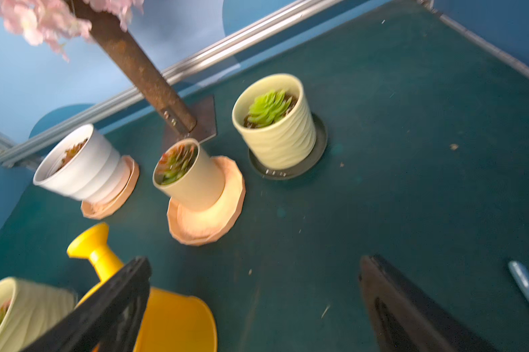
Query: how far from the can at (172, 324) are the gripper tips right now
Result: 0.174 m.
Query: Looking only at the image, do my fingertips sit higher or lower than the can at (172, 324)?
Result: Higher.
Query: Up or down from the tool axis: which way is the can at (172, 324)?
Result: Down.
